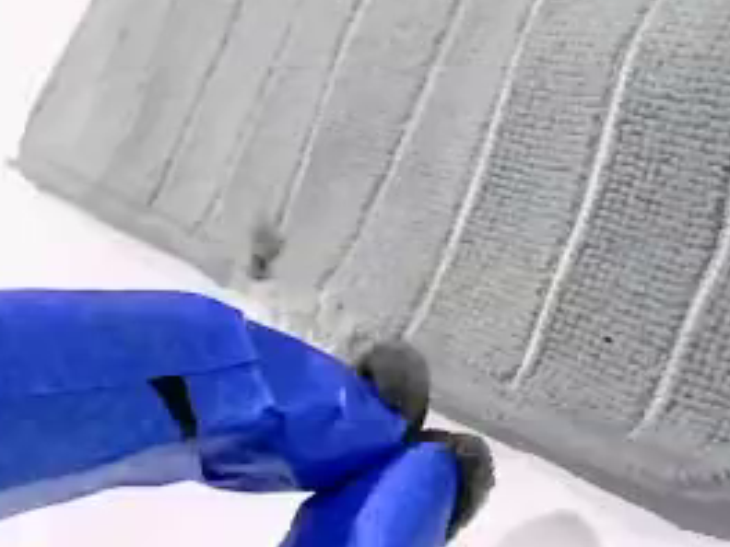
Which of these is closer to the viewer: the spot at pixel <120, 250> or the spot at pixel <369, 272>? Should be the spot at pixel <369, 272>.
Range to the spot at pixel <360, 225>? Looks like 21 cm.
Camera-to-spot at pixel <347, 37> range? It's about 24 cm away.
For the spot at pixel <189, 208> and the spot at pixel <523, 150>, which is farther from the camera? The spot at pixel <189, 208>, it's more distant.
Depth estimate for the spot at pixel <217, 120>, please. Around 27 cm.
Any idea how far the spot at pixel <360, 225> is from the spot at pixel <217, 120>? ~7 cm
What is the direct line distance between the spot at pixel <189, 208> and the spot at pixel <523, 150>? About 10 cm apart.
